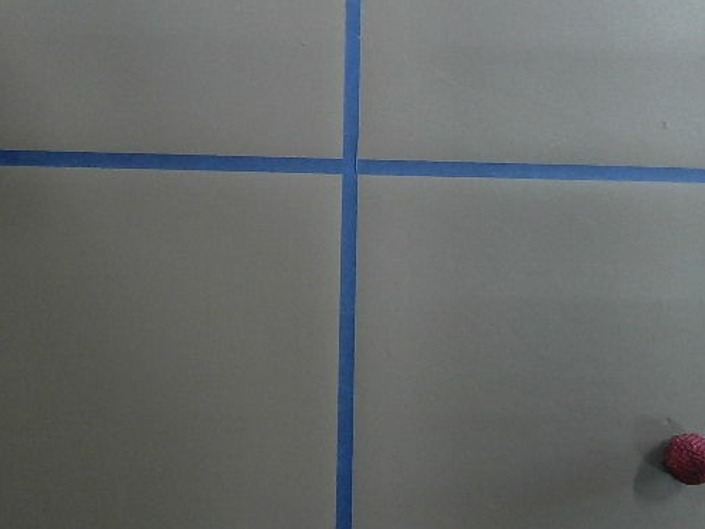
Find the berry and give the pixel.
<690, 458>
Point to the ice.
no ice in view
